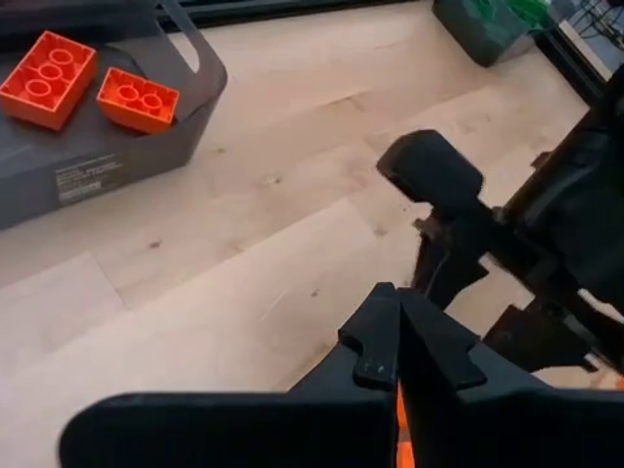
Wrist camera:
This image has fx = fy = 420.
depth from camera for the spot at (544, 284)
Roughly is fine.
It's roughly 209 mm from the lens.
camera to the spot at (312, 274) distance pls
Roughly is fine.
Estimated at 334 mm.
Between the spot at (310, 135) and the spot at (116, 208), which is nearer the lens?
Looks like the spot at (116, 208).
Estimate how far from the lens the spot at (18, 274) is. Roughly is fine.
Depth: 266 mm.
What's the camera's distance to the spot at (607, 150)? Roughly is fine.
Close to 188 mm.
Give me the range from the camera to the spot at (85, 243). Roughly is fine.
Somewhere near 287 mm.
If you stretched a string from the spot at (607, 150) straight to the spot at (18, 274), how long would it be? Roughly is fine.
Around 331 mm, point to point.
